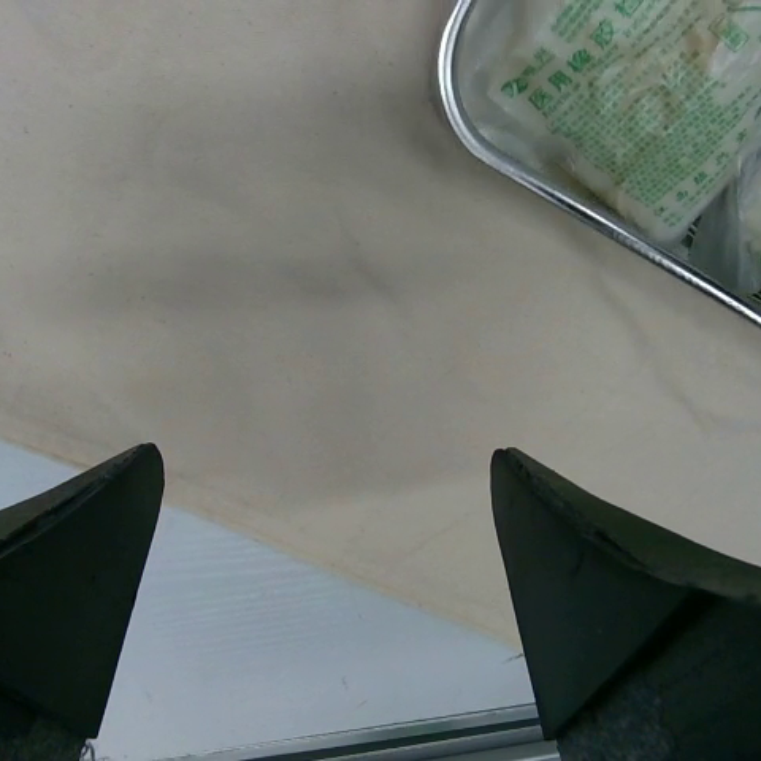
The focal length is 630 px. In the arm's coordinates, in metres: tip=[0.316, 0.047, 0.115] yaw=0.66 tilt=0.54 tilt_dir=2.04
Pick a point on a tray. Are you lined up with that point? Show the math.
Tray: at (466, 24)
Where the gripper would land: (310, 343)
Offset right in the image ≈ 0.053 m
Offset up in the image ≈ 0.109 m
Image right, in the arm's axes = (cos(yaw), sin(yaw)) = (cos(0.66), sin(0.66)) = (0.790, 0.613)
Image up, in the arm's axes = (-sin(yaw), cos(yaw)) = (-0.613, 0.790)
Move = offset right × image right + offset up × image up = 0.053 × (0.790, 0.613) + 0.109 × (-0.613, 0.790) = (-0.025, 0.119) m
New position = tip + move = (0.316, 0.047) + (-0.025, 0.119) = (0.291, 0.166) m
Length of the move = √((-0.025)² + 0.119²) = 0.122 m
Lined up (within 0.02 m)? 0.122 ≥ 0.02, so no
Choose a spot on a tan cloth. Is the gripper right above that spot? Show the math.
Tan cloth: at (198, 229)
Where the gripper would land: (310, 343)
Offset right in the image ≈ -0.039 m
Offset up in the image ≈ 0.043 m
Image right, in the arm's axes = (cos(yaw), sin(yaw)) = (cos(0.66), sin(0.66)) = (0.790, 0.613)
Image up, in the arm's axes = (-sin(yaw), cos(yaw)) = (-0.613, 0.790)
Move = offset right × image right + offset up × image up = -0.039 × (0.790, 0.613) + 0.043 × (-0.613, 0.790) = (-0.057, 0.010) m
New position = tip + move = (0.316, 0.047) + (-0.057, 0.010) = (0.259, 0.057) m
Length of the move = √((-0.057)² + 0.010²) = 0.058 m
Lined up (within 0.02 m)? 0.058 ≥ 0.02, so no
